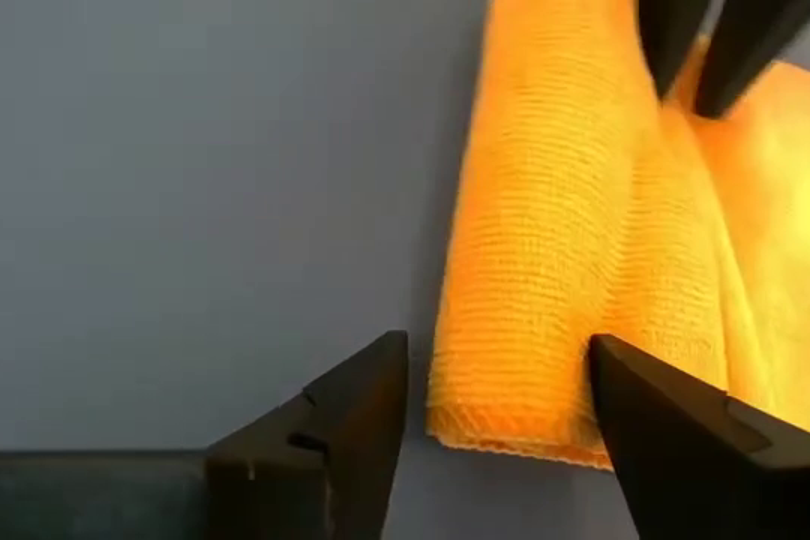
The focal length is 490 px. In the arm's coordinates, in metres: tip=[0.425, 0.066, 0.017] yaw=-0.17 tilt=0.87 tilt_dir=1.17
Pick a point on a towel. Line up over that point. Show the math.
Towel: pixel (567, 270)
Going straight down, the gripper lands at: (495, 354)
Gap right in the picture ~ 0.012 m
Gap up in the picture ~ 0.015 m
Picture right, in the arm's axes = (cos(yaw), sin(yaw)) = (cos(-0.17), sin(-0.17)) = (0.986, -0.169)
Picture up, in the arm's axes = (-sin(yaw), cos(yaw)) = (0.169, 0.986)
Move = gap right * picture right + gap up * picture up = 0.012 * (0.986, -0.169) + 0.015 * (0.169, 0.986) = (0.014, 0.013) m
Target = tip + move = (0.425, 0.066) + (0.014, 0.013) = (0.439, 0.079) m
Distance to move = sqrt(0.014**2 + 0.013**2) = 0.019 m
Lined up to begin with (within 0.02 m)? 0.019 < 0.02, so yes
